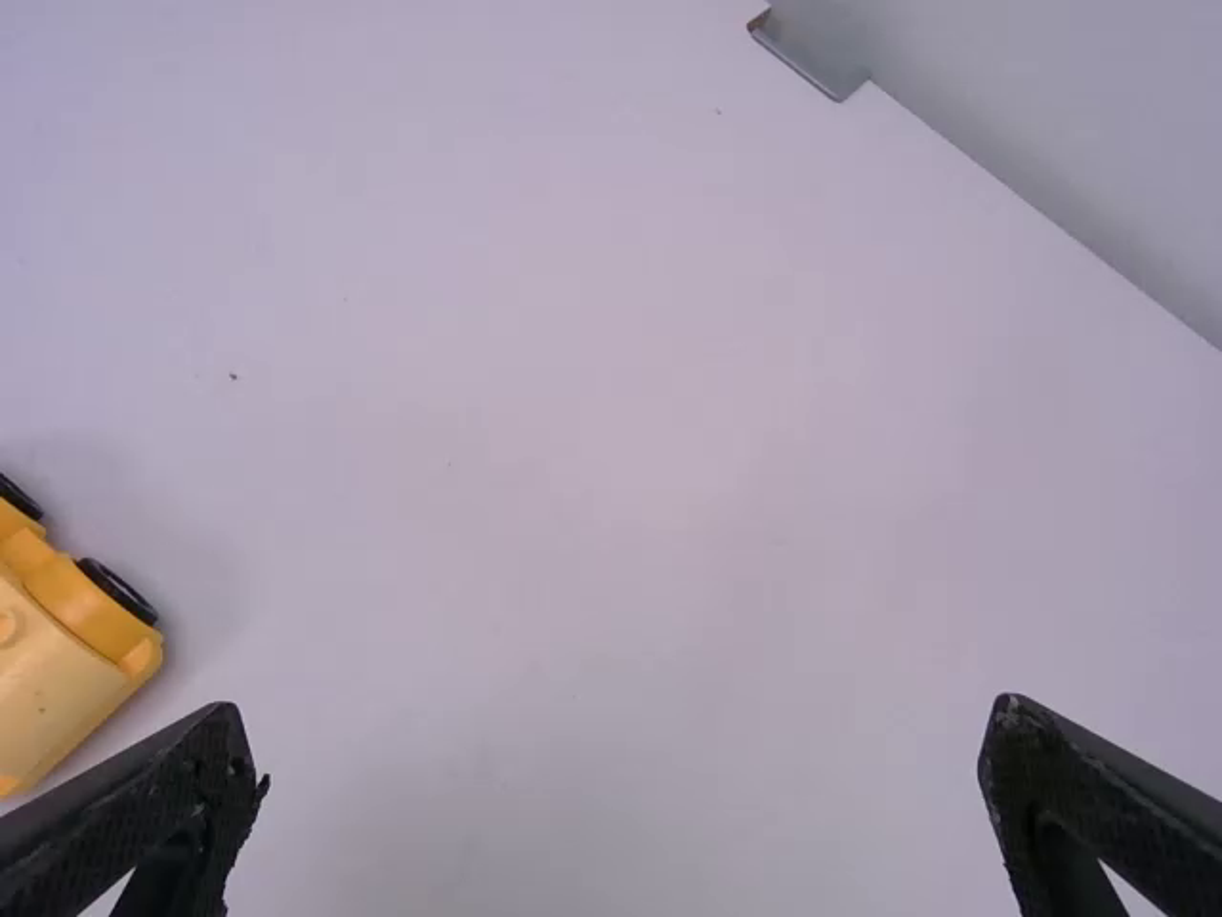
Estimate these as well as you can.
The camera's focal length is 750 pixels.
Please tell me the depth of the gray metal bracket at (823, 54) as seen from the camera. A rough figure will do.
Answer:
The depth is 0.40m.
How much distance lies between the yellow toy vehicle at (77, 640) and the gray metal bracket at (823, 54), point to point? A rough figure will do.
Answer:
It's about 0.42m.
